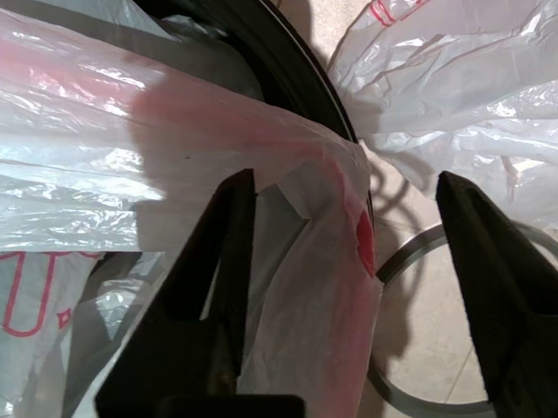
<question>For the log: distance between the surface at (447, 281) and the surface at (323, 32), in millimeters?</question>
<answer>271</answer>
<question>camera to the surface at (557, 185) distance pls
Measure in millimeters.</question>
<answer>362</answer>
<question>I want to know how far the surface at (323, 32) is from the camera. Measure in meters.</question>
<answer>0.372</answer>
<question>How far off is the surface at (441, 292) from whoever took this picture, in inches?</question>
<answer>17.4</answer>
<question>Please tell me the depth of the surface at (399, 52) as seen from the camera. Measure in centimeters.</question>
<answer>31.6</answer>
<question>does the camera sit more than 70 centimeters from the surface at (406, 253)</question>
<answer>No.</answer>
